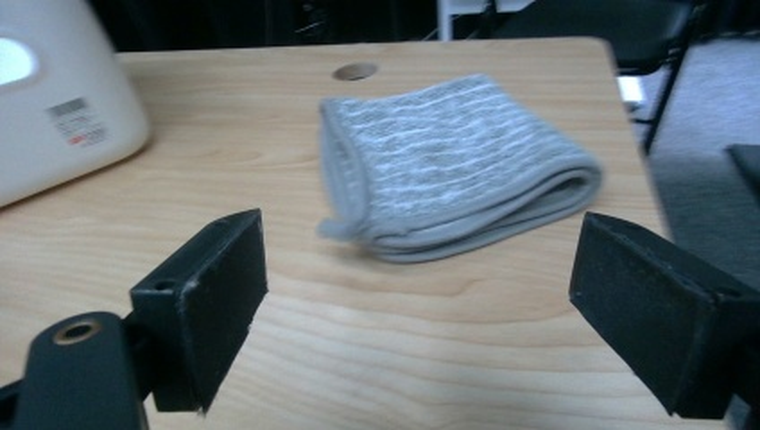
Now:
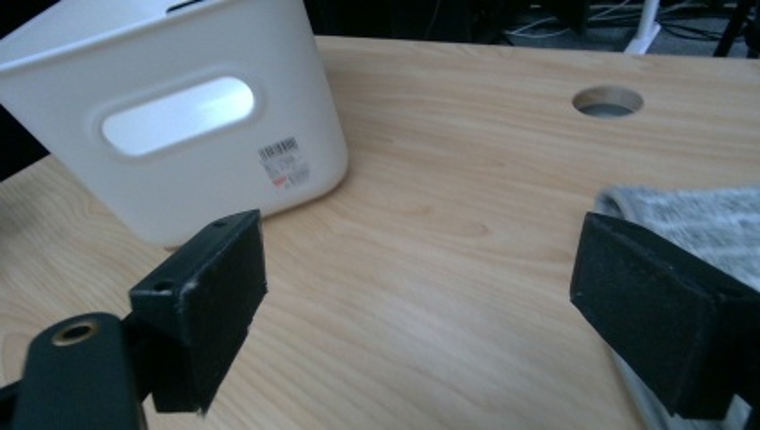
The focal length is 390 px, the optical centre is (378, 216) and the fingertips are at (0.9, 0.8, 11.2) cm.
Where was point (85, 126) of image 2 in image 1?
out of view
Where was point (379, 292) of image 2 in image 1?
[171, 205]
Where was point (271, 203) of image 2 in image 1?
[72, 162]
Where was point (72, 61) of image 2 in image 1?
out of view
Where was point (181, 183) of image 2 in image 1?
out of view
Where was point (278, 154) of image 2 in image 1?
[68, 114]
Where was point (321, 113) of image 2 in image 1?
[108, 78]
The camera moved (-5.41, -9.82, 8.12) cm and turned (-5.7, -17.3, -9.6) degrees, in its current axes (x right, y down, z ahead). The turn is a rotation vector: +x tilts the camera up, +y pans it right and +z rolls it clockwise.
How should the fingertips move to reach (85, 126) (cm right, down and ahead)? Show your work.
Same point in image 1: out of view, so can't triangulate
Estimated depth ≈ 20.8 cm
Right of the camera ≈ -15.8 cm
Down from the camera ≈ -4.8 cm
Offset = (right, down, depth) − fingertips = (-15.8, -4.8, 20.8) − (0.9, 0.8, 11.2) = (-16.7, -5.6, 9.6) cm
Would the fingertips close on that exact spot? no
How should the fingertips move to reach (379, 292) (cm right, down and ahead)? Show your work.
Same point in image 1: (171, 205)
Lens distortion: small
Corrected for the turn = (171, 205) rotated by (5.7, 17.3, 9.6) degrees = (310, 147)
Shift in y = 147 − 292 = -145 px
Pixels from centre = 147 − 216 = -69 px
Depth = (focal length × move down − pixels from centre × move ahead) / shift = (390 × (-9.82) − (-69) × 8.12) / (-145) = (-3829.8 − (-560.28)) / (-145) = -3269.52 / (-145) = 22.5 cm
Right of the camera = (x − centre x) × depth / focal length = (379 − 378) × 22.5 / 390 = 0.1 cm
Down from the camera = (y − centre y) × depth / focal length = (292 − 216) × 22.5 / 390 = 4.4 cm
Offset = (right, down, depth) − fingertips = (0.1, 4.4, 22.5) − (0.9, 0.8, 11.2) = (-0.8, 3.6, 11.3) cm
Would the fingertips close on that exact spot? no
